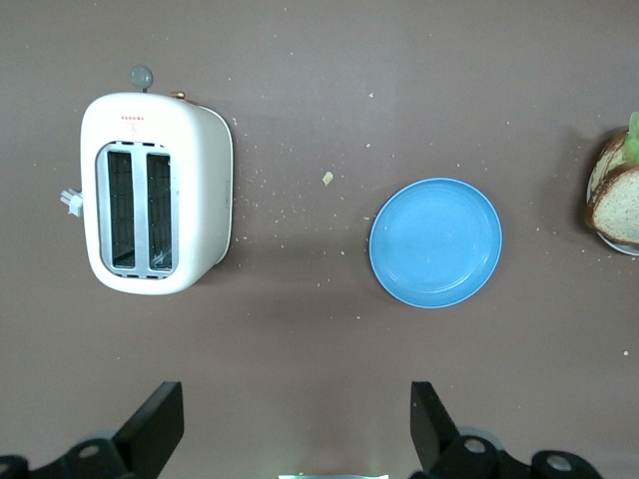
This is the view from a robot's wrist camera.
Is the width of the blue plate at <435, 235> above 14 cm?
Yes
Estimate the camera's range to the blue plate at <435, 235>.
58.7 cm
